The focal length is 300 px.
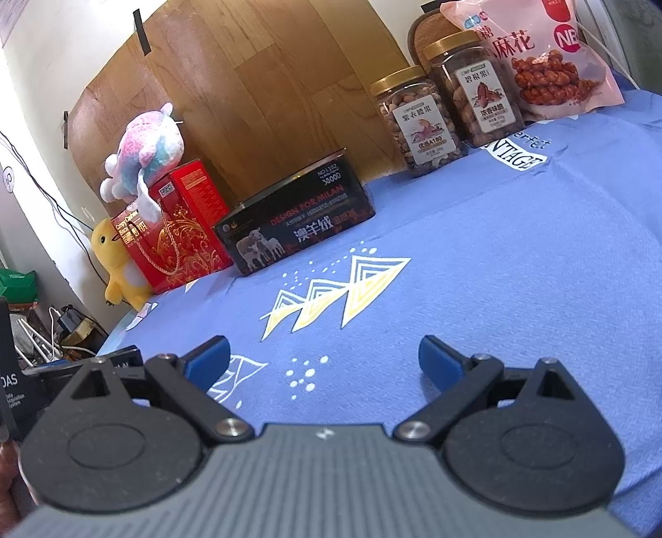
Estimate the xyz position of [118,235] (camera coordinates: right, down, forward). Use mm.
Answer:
(-428, -62, 545)

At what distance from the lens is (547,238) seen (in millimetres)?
168

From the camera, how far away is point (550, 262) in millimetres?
153

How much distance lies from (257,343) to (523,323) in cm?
20.5

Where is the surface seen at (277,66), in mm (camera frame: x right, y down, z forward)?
(-78, -345, 453)

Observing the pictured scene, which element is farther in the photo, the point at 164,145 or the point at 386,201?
the point at 164,145

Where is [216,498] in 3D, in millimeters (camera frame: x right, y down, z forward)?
(-17, 37, 36)

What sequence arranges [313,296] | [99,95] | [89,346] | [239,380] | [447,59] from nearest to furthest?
[239,380] < [313,296] < [447,59] < [99,95] < [89,346]

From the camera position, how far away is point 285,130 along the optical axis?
519 millimetres

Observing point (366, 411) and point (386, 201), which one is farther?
point (386, 201)

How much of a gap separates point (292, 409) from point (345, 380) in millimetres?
38

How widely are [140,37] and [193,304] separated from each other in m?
0.568

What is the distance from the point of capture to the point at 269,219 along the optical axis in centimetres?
38.8

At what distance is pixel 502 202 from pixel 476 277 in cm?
9.8

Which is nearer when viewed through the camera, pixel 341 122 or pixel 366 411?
pixel 366 411

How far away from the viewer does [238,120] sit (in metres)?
0.518

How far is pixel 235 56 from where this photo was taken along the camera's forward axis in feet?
1.469

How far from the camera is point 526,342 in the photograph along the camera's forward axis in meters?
0.126

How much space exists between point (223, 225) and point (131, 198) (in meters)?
0.268

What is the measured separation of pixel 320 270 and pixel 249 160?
351mm

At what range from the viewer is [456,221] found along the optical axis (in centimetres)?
25.0

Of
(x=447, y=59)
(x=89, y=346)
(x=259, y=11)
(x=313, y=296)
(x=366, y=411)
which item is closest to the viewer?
(x=366, y=411)

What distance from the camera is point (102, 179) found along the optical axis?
0.609 meters
